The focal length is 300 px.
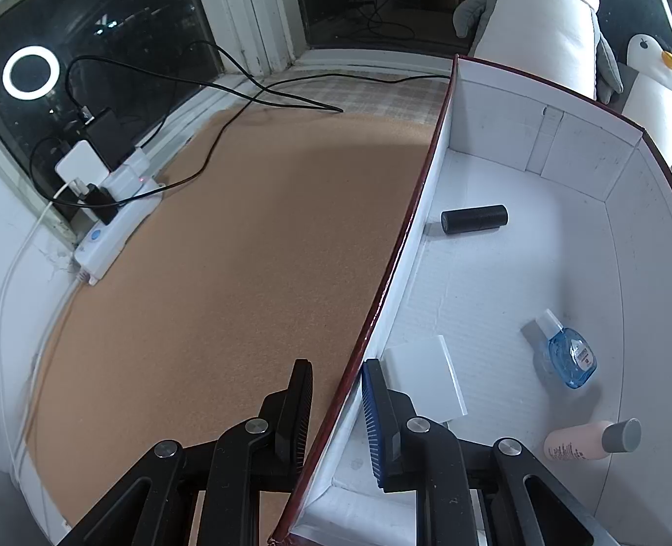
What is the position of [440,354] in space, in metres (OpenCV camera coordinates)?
(0.055, 0.043, 0.148)

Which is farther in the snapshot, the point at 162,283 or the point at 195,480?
the point at 162,283

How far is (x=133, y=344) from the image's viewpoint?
199mm

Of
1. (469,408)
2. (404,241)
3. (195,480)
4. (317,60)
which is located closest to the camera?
(195,480)

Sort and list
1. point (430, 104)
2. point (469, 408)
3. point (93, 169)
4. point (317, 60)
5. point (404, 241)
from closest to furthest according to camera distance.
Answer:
1. point (404, 241)
2. point (469, 408)
3. point (93, 169)
4. point (430, 104)
5. point (317, 60)

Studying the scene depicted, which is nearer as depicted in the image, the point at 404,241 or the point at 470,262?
the point at 404,241

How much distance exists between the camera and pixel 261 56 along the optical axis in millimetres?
409

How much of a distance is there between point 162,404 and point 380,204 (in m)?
0.23

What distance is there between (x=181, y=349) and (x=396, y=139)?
27.4 cm

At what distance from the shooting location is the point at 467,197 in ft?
0.76

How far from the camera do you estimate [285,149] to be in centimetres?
29.7

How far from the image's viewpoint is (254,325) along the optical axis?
195 millimetres

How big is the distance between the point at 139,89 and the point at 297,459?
1.546 ft

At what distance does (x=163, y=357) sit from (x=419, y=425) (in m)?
0.19

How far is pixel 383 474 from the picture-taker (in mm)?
64

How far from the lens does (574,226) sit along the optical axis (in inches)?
8.06

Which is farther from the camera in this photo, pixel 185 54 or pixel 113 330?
pixel 185 54

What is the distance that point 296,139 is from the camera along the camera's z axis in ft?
1.00

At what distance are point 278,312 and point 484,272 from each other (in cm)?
14.5

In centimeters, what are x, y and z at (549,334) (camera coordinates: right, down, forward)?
(13.7, 3.7, 15.5)

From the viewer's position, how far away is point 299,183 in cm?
26.3

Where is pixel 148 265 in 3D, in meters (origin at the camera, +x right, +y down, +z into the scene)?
(-0.173, -0.009, 0.239)

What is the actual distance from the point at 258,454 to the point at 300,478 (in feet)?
0.05
